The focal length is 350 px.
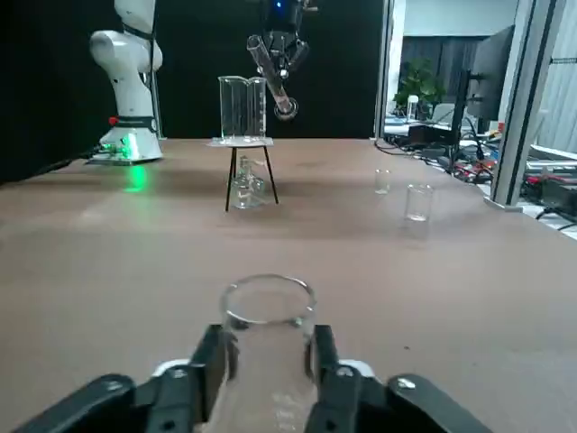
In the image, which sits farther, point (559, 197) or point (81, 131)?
point (81, 131)

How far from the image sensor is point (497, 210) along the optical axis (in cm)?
70.8

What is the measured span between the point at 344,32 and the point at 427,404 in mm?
1854

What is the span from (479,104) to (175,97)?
4.643ft

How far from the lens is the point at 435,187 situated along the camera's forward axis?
88.5 centimetres

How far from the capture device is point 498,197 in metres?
0.718

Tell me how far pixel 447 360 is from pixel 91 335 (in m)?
0.328

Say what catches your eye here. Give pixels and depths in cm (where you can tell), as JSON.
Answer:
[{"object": "conical flask", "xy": [268, 302], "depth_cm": 14.6}, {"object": "graduated cylinder", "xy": [272, 81]}]

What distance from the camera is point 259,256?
0.495 m

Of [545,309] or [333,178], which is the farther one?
[333,178]

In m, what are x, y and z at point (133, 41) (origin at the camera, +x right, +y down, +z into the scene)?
(-0.471, -0.535, 1.046)

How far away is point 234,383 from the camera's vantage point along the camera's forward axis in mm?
139

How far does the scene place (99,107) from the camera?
124.2 cm

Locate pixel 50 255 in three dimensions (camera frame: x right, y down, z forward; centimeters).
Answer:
(-34.1, 5.4, 49.3)

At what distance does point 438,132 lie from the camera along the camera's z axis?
1414 mm

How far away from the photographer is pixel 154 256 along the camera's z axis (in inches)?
19.39

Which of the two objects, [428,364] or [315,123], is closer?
[428,364]

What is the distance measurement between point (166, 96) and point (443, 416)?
1.920m
